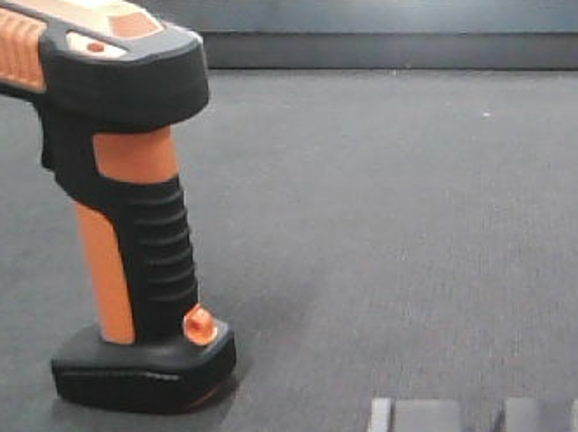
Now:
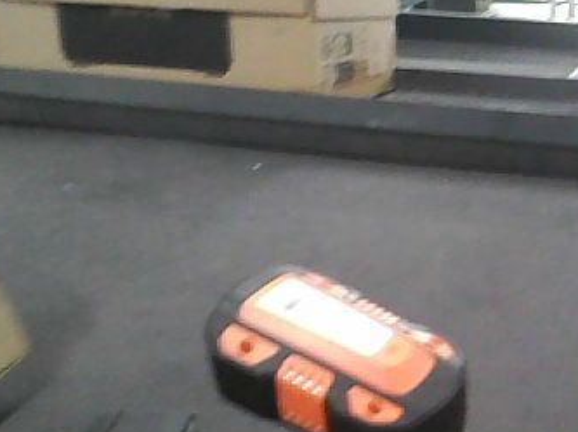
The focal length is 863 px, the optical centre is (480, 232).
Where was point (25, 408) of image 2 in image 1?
out of view
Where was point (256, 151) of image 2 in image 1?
out of view
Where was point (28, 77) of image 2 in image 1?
out of view
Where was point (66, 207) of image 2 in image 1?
out of view
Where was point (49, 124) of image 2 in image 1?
out of view
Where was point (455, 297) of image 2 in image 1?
[226, 153]
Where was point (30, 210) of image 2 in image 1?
out of view
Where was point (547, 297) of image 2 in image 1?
[322, 146]
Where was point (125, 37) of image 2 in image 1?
out of view
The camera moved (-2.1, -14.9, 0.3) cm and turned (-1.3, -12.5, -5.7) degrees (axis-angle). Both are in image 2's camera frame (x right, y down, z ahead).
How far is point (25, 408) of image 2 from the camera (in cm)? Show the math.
In image 1: out of view, so can't triangulate
Estimated depth ≈ 60.3 cm
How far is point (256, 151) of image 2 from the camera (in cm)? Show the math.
In image 1: out of view, so can't triangulate
Estimated depth ≈ 107.1 cm
